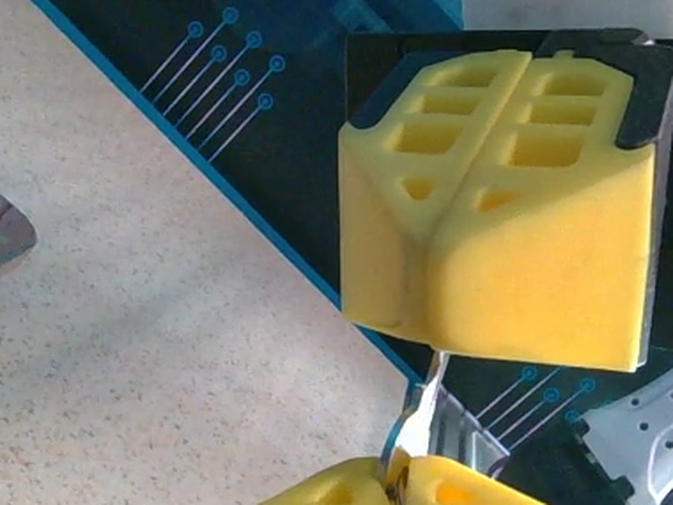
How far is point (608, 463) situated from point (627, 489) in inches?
0.77

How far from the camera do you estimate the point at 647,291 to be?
98 millimetres

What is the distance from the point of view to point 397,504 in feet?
0.255

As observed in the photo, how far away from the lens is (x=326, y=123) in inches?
30.26

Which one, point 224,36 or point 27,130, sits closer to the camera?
point 27,130

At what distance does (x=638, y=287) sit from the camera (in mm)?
94

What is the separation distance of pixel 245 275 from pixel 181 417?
0.225 metres

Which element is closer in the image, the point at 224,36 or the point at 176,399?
the point at 176,399

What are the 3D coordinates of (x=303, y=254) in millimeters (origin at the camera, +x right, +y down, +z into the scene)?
(-37, 2, 802)

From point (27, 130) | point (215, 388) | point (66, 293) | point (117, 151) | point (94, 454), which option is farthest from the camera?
point (117, 151)

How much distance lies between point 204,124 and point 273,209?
0.409 ft

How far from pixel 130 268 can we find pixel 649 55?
436 mm

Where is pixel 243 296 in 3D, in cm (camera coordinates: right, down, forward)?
(-7.9, 3.8, 60.1)

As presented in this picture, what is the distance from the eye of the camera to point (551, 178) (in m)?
0.091

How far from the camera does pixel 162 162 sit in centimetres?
68.2

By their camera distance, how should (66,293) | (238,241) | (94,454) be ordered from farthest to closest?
1. (238,241)
2. (66,293)
3. (94,454)

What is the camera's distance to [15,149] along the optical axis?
0.508 m

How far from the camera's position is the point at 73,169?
21.57 inches

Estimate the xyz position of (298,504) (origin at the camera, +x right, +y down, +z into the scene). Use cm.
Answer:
(-0.4, 2.8, 7.8)

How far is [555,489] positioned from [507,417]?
35.1cm

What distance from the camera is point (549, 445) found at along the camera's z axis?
0.462m

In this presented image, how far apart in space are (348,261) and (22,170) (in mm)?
448
